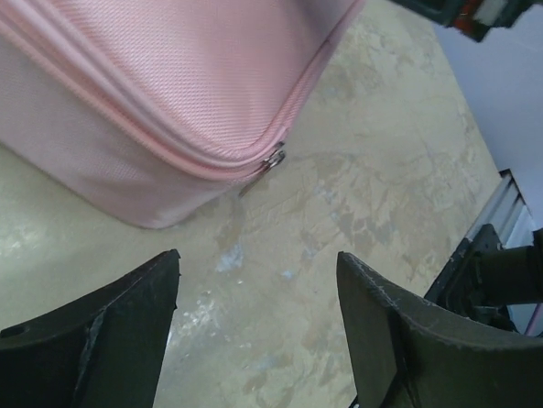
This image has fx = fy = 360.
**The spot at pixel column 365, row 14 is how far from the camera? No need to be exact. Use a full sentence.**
From the viewpoint of this photo, the spot at pixel column 365, row 14 is 0.45 metres away.

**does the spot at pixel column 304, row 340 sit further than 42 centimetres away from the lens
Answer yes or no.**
No

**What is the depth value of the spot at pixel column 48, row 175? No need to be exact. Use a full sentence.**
The depth of the spot at pixel column 48, row 175 is 0.18 metres.

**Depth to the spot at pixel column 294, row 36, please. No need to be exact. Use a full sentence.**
The spot at pixel column 294, row 36 lies at roughly 0.17 metres from the camera.

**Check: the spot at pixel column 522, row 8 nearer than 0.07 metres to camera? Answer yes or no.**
No

